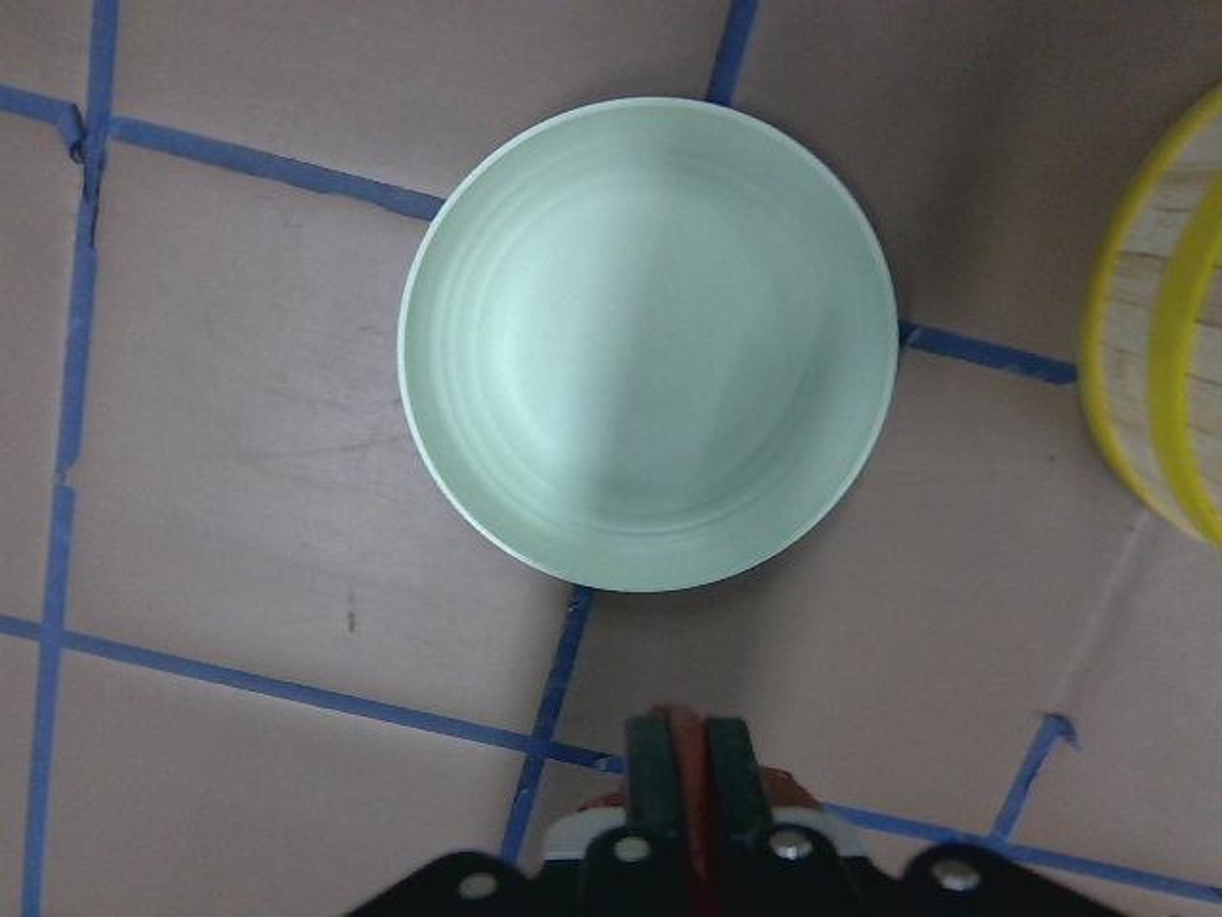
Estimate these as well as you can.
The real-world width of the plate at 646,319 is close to 20 centimeters.
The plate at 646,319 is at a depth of 37 centimeters.
